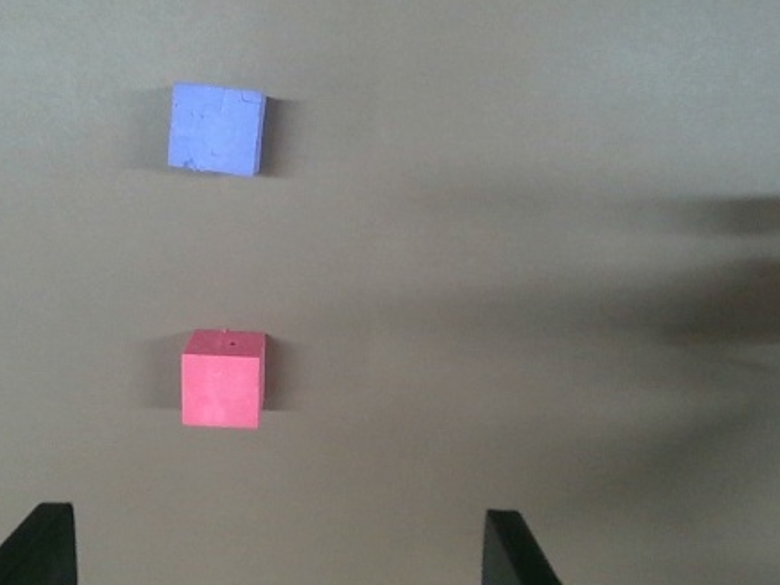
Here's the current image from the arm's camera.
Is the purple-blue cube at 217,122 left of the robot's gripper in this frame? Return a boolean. True
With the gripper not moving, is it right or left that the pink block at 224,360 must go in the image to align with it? Right.
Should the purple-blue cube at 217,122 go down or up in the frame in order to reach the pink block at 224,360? Down.
